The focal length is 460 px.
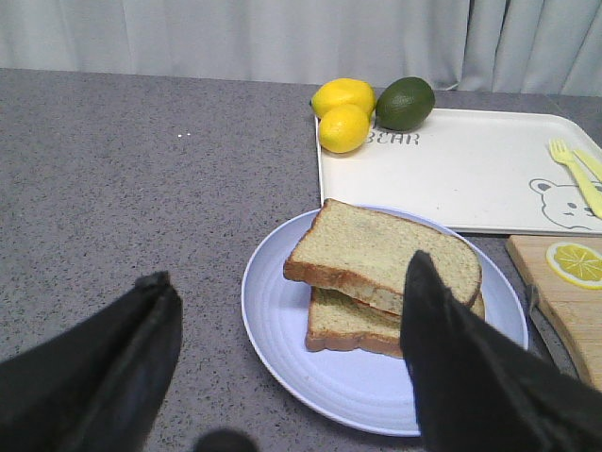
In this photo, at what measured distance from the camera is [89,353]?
0.074 meters

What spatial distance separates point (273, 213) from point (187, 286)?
127 mm

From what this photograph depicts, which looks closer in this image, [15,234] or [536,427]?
[536,427]

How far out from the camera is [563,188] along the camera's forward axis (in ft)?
1.830

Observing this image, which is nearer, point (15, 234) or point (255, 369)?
point (255, 369)

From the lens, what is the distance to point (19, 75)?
2.304 ft

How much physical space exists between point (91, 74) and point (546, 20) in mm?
708

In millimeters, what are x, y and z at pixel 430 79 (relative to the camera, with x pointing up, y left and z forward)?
(242, -215, 758)

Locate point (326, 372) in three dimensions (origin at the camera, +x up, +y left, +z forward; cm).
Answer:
(-11.0, -2.0, 35.6)

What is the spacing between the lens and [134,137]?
23.25 inches

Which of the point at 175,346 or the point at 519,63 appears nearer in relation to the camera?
the point at 175,346

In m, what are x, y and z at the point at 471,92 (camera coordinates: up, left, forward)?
(0.223, -0.283, 0.763)

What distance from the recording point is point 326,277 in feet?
1.156

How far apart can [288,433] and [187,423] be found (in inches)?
2.70

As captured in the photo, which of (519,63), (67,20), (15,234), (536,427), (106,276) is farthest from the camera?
(519,63)

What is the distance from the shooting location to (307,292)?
0.405 meters

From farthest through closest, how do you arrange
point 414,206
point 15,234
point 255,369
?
point 414,206, point 15,234, point 255,369

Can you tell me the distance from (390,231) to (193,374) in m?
0.195

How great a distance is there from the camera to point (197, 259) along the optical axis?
435 millimetres

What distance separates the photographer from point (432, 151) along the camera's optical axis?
1.988ft

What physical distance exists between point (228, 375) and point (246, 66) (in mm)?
525

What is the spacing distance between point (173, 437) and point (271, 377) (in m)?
0.078

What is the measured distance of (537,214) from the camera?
20.30 inches
